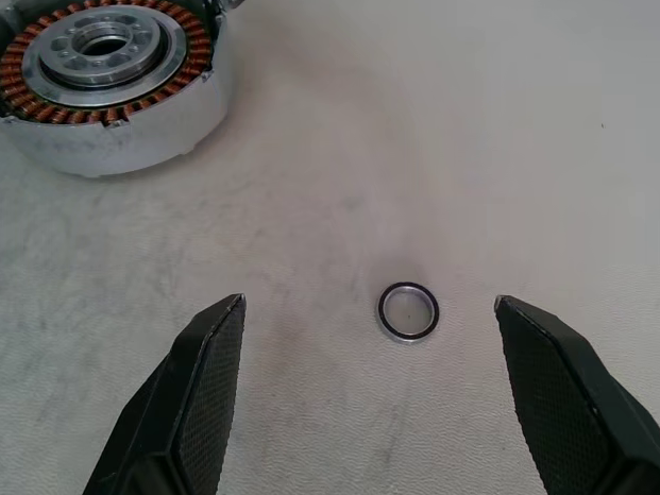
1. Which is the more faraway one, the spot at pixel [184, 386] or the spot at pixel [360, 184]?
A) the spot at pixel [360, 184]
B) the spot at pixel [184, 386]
A
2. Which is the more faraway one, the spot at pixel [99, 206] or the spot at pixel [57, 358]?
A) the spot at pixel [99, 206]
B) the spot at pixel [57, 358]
A
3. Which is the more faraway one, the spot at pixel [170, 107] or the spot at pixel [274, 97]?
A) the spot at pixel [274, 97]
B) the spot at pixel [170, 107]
A
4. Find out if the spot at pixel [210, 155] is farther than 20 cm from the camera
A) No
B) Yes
A
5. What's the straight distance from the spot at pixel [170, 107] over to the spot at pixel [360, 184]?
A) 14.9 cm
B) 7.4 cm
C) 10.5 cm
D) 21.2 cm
B
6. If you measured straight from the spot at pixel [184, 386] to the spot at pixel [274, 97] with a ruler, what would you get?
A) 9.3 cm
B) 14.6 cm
B
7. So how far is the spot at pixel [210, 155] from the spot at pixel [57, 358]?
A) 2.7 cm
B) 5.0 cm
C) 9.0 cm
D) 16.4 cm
C
